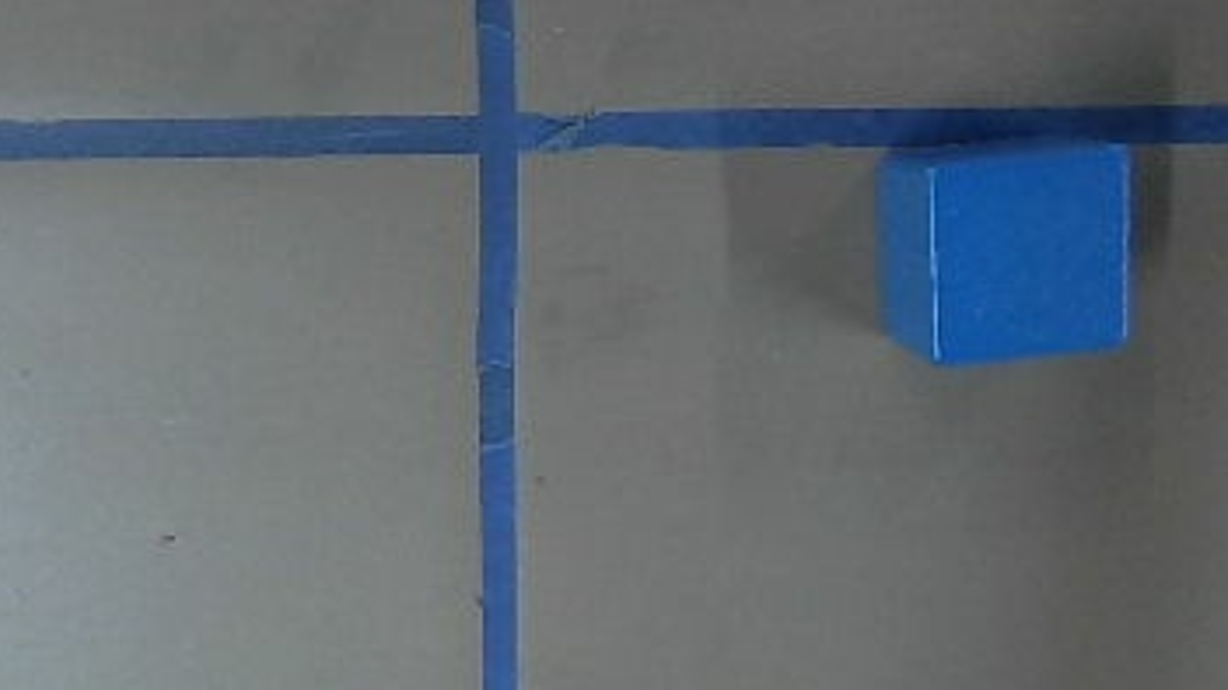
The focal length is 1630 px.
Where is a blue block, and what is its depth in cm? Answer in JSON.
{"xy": [998, 236], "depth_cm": 39.1}
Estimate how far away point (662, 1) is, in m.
0.420
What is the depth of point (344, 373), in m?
0.447
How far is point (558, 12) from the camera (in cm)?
42.0
